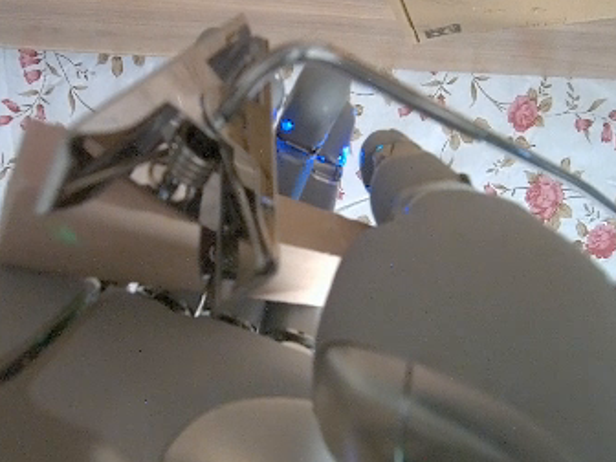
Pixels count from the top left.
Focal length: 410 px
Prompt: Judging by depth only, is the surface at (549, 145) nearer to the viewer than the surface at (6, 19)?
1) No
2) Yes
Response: 1) No

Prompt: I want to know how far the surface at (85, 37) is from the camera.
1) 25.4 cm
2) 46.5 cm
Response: 2) 46.5 cm

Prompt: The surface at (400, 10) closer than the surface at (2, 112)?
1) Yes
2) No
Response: 1) Yes

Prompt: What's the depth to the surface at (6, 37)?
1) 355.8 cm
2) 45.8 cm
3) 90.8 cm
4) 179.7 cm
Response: 2) 45.8 cm

